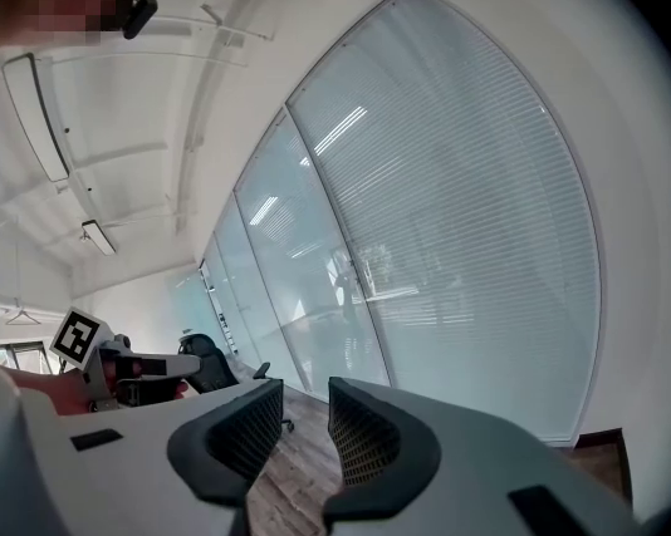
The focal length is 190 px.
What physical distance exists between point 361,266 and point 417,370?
707 mm

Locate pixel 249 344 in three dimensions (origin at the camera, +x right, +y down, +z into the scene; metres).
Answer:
(-1.435, 1.289, 2.815)

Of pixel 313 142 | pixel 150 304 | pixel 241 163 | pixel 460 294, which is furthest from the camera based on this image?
pixel 150 304

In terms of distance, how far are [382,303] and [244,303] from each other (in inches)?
83.15

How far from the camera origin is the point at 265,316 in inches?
82.37

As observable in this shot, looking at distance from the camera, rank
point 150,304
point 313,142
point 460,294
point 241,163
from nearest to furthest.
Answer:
1. point 460,294
2. point 313,142
3. point 241,163
4. point 150,304

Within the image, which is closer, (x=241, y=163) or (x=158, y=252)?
(x=241, y=163)

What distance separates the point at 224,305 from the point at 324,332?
9.138ft

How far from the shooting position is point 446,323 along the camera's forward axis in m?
0.863

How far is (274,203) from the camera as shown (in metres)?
1.507

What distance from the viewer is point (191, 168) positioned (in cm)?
253.2

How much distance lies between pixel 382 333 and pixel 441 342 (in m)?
0.347

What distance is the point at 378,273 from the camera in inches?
41.86

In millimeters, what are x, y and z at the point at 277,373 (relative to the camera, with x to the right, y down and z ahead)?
(-800, 1495, 2345)

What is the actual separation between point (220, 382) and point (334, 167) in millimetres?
1614

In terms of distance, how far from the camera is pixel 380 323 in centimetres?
111.4

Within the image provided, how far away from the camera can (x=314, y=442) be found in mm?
1154

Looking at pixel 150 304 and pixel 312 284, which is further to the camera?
pixel 150 304

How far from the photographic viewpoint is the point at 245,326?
269.6 cm

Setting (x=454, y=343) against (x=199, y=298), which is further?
(x=199, y=298)

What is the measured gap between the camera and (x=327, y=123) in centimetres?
102.4

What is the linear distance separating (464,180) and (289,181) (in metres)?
1.108

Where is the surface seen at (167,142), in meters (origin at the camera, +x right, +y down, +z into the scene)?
(-2.180, -1.812, 1.761)
